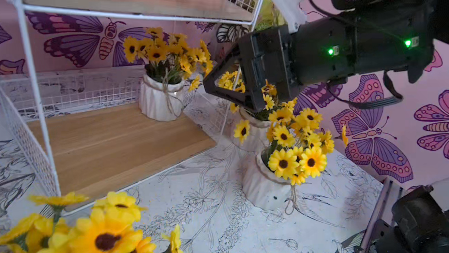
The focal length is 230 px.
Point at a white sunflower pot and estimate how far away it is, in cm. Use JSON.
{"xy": [267, 190], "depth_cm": 40.5}
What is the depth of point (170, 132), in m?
0.476
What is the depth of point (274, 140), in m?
0.395
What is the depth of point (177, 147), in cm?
45.2
